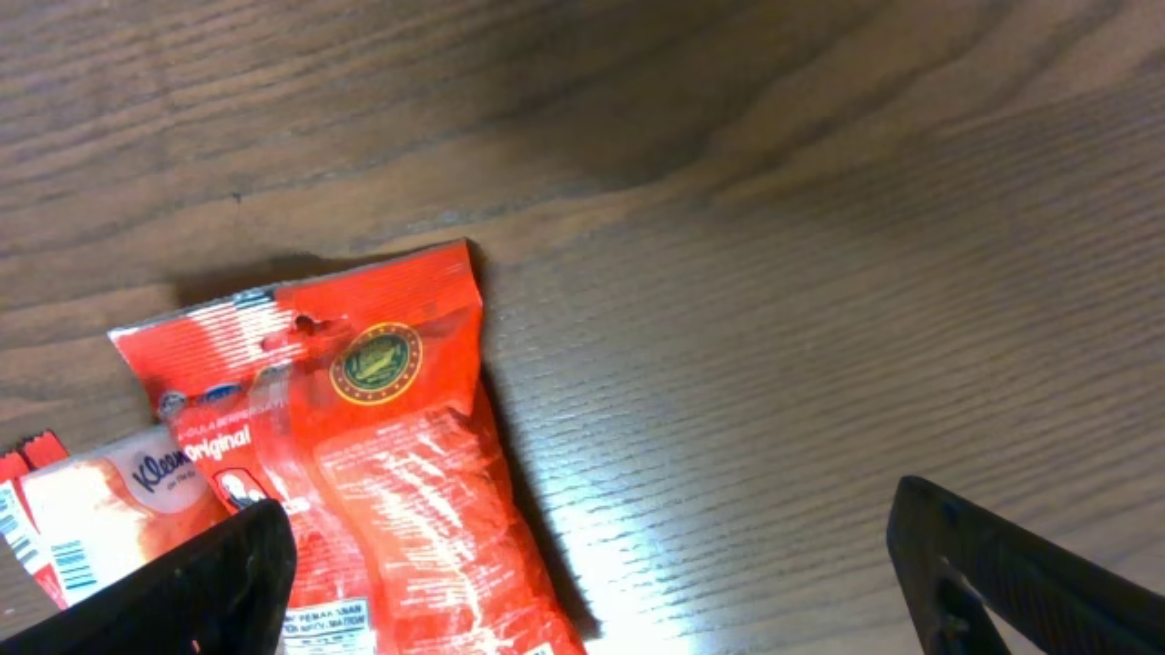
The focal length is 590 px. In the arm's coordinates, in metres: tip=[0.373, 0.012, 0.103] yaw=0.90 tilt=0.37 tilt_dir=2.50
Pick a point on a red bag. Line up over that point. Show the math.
Red bag: at (310, 375)
Spot straight below the gripper: (582, 406)
Gap right in the picture ≈ -0.084 m
Gap up in the picture ≈ 0.014 m
Picture right, in the arm's axes = (cos(yaw), sin(yaw)) = (cos(0.90), sin(0.90)) = (0.622, 0.783)
Picture up, in the arm's axes = (-sin(yaw), cos(yaw)) = (-0.783, 0.622)
Move = gap right · picture right + gap up · picture up = -0.084 · (0.622, 0.783) + 0.014 · (-0.783, 0.622) = (-0.063, -0.057) m
Target = tip + move = (0.373, 0.012) + (-0.063, -0.057) = (0.310, -0.045) m
Length of the move = √((-0.063)² + (-0.057)²) = 0.085 m
Lined up to begin with (within 0.02 m)? 0.085 ≥ 0.02, so no
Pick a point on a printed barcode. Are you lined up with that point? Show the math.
Printed barcode: at (75, 570)
Spot straight below the gripper: (582, 406)
Gap right in the picture ≈ -0.138 m
Gap up in the picture ≈ -0.037 m
Picture right, in the arm's axes = (cos(yaw), sin(yaw)) = (cos(0.90), sin(0.90)) = (0.622, 0.783)
Picture up, in the arm's axes = (-sin(yaw), cos(yaw)) = (-0.783, 0.622)
Move = gap right · picture right + gap up · picture up = -0.138 · (0.622, 0.783) + (-0.037) · (-0.783, 0.622) = (-0.057, -0.131) m
Target = tip + move = (0.373, 0.012) + (-0.057, -0.131) = (0.316, -0.119) m
Length of the move = √((-0.057)² + (-0.131)²) = 0.143 m
Lined up (within 0.02 m)? 0.143 ≥ 0.02, so no
